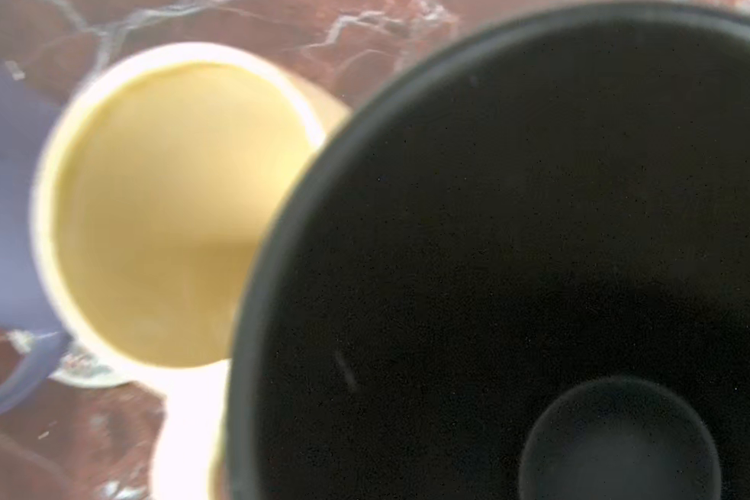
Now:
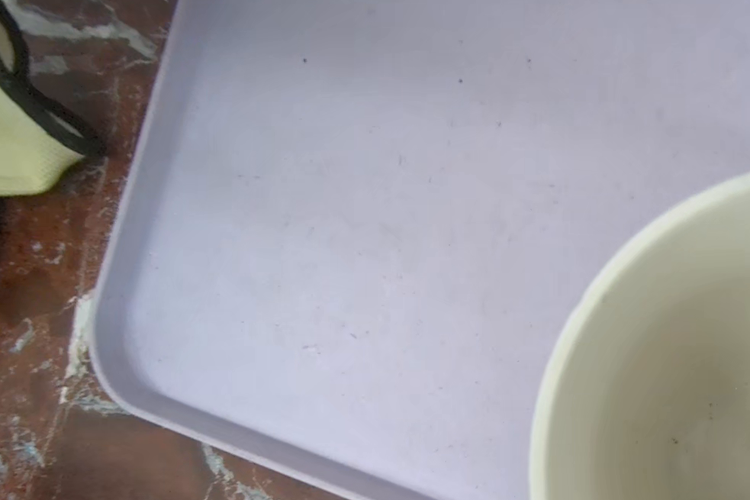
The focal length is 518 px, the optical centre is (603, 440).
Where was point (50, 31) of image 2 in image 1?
out of view
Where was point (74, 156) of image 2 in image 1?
out of view
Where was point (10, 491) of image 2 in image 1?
out of view
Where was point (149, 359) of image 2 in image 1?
out of view
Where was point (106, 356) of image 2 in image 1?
out of view
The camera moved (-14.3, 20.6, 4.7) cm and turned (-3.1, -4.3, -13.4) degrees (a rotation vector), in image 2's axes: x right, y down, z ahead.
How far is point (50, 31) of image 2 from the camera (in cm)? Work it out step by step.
Same point in image 1: out of view, so can't triangulate
Depth: about 23.1 cm
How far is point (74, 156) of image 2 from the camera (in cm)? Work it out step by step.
Same point in image 1: out of view, so can't triangulate
Depth: about 21.2 cm
